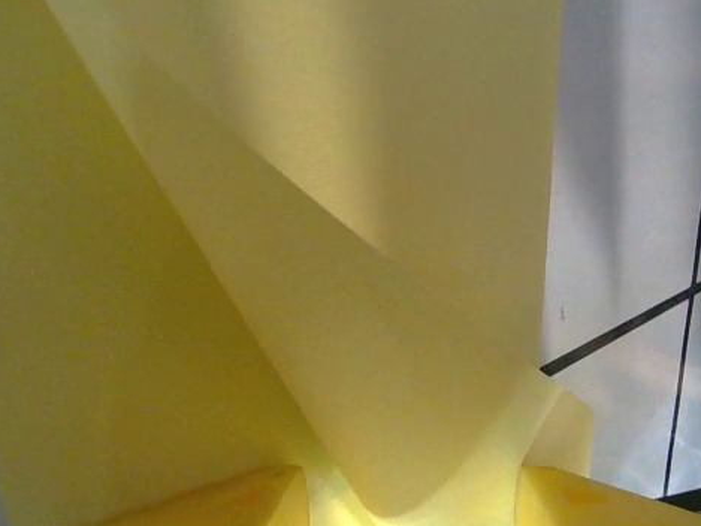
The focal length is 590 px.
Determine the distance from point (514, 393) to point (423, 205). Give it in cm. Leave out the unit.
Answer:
4.6
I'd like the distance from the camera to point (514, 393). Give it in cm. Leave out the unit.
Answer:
11.8
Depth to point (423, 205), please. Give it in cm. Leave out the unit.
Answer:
9.9
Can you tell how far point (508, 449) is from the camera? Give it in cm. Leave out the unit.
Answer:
11.5
